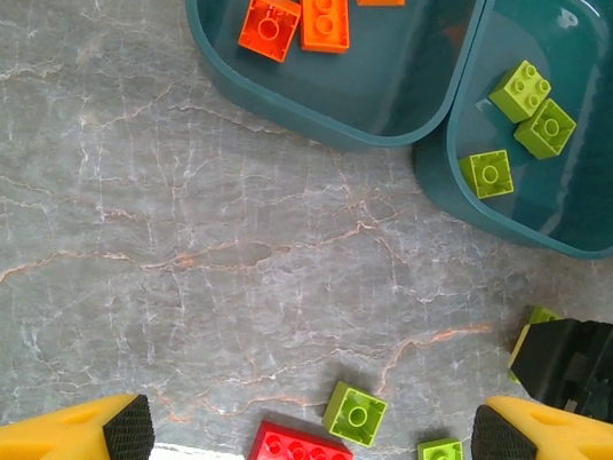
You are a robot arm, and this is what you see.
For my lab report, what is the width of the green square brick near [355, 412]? Looks like 37 millimeters.
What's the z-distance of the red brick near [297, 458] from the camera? Looks like 289 millimeters.
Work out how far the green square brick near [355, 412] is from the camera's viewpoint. Looks like 305 millimeters.
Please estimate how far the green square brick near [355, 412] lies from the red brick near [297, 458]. Roughly 48 millimeters in a straight line.
